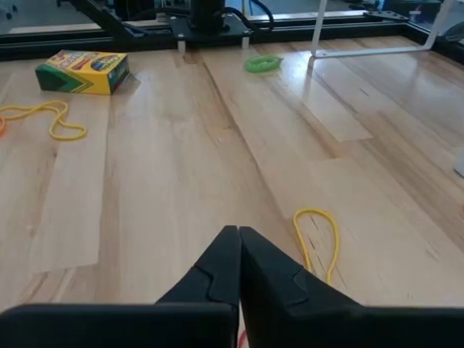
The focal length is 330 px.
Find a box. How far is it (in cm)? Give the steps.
Location: (76, 71)
Opposite edges: (36, 69), (127, 74)
Apparent span = sqrt((127 - 36)**2 + (74 - 69)**2) = 91 px
True span ~ 11.1 cm
Depth = focal length * true span / apparent span = 330 * 11.1 / 91 = 40.3 cm
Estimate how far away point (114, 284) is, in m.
0.207
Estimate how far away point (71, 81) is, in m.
0.407
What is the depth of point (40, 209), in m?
0.257
